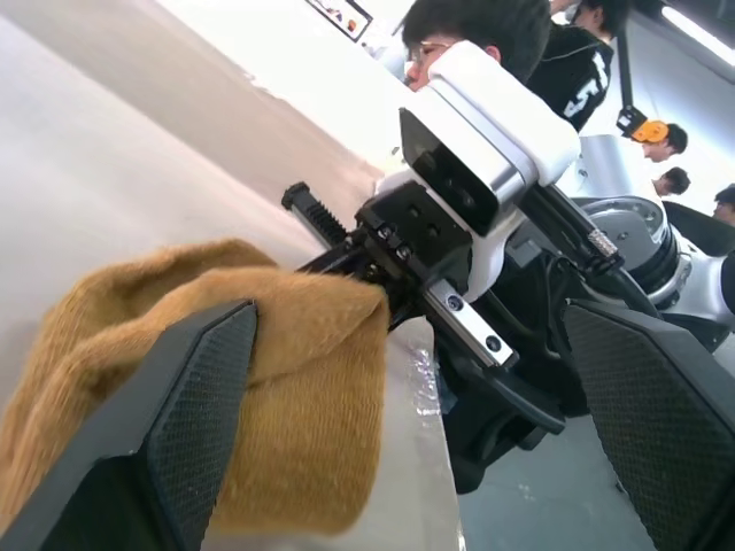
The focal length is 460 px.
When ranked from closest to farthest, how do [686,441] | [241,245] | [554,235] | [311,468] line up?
[686,441] → [311,468] → [554,235] → [241,245]

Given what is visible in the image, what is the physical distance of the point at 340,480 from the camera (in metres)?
0.107

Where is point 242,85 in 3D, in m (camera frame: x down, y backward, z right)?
(-0.196, -0.453, -0.125)

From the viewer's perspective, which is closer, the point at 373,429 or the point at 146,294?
the point at 373,429

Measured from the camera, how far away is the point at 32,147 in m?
0.189

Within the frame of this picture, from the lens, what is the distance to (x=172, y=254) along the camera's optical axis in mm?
140

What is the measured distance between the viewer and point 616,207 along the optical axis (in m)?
0.226

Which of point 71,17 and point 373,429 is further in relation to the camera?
point 71,17

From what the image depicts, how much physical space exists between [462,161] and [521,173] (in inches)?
0.64

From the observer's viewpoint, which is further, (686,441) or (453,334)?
(453,334)

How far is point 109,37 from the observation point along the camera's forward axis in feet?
1.077

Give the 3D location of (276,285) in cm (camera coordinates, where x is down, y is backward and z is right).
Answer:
(0.1, -11.1, -2.2)

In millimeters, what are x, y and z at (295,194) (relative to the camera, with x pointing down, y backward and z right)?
(-39, -205, -32)

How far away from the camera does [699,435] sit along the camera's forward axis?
0.201 ft

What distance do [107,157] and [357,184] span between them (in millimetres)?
267

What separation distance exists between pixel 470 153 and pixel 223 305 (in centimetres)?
7.5

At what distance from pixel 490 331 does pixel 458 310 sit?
0.013m

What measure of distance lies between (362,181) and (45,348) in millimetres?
393

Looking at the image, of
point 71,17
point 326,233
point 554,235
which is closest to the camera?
point 554,235

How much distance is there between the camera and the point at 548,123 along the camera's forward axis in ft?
0.397

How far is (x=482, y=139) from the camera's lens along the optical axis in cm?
12.2

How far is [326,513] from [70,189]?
165 millimetres

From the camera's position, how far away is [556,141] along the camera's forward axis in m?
0.120
